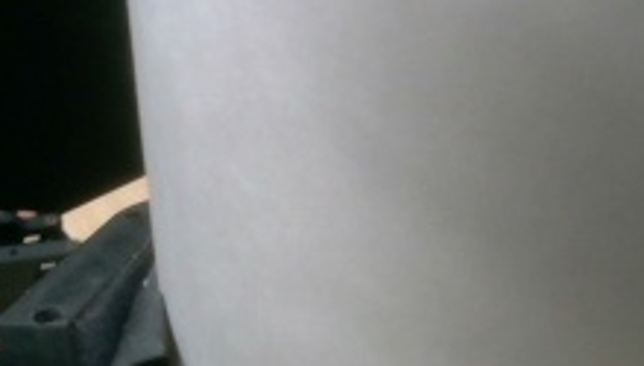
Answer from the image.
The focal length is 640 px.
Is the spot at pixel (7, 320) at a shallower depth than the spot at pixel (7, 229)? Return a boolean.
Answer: True
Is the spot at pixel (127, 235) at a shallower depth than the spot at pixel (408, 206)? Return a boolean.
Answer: False
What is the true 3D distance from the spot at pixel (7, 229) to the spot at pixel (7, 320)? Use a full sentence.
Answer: The spot at pixel (7, 320) lies at a distance from the spot at pixel (7, 229) of about 245 millimeters.
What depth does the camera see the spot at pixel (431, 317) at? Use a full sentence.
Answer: The depth at the spot at pixel (431, 317) is 50 millimeters.
